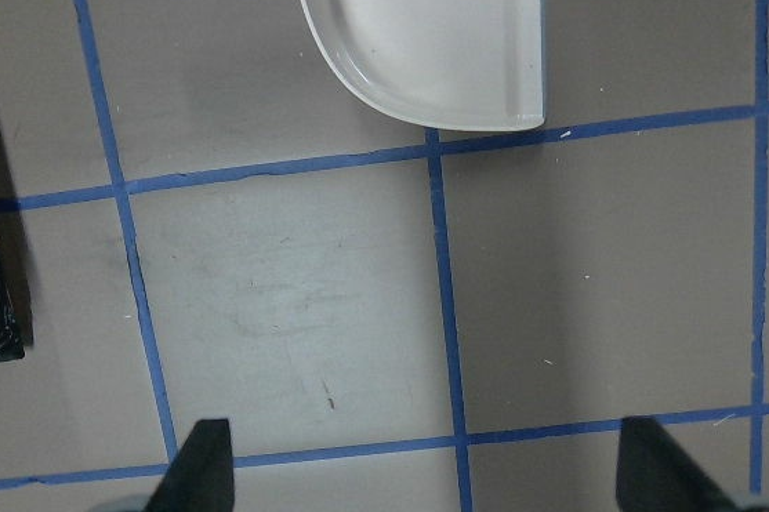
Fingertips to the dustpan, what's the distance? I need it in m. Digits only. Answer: 0.363
